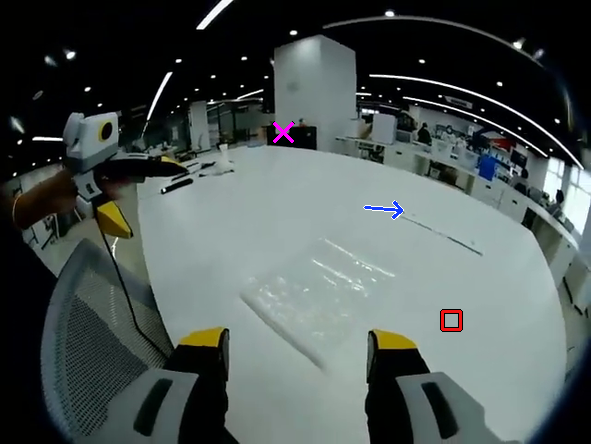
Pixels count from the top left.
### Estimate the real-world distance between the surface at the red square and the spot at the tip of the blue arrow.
38.0 cm

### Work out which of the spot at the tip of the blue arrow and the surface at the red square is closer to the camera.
The surface at the red square

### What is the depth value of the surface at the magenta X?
282.1 cm

